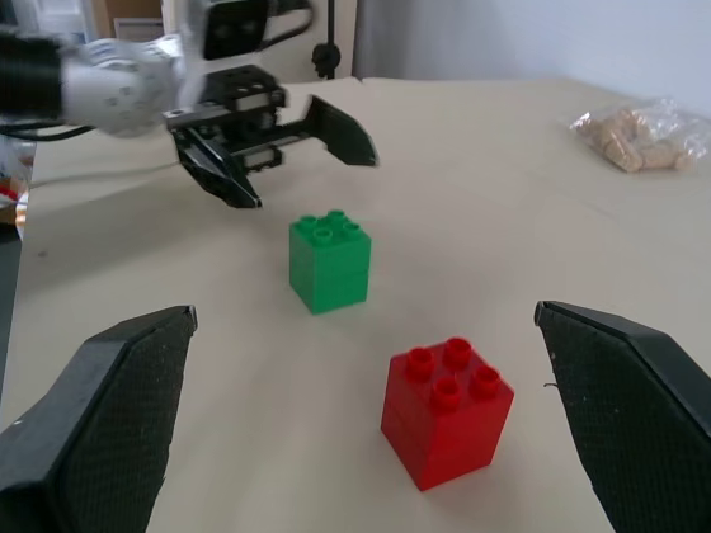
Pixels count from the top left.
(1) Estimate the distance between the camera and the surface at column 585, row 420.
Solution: 85 mm
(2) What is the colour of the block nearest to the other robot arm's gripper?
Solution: The block nearest to the other robot arm's gripper is green.
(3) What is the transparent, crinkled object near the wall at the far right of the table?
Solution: A clear plastic bag
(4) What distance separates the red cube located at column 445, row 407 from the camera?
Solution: 157 mm
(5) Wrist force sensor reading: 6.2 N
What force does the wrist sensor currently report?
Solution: 6.2 N
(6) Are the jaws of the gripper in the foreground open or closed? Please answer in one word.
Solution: Open
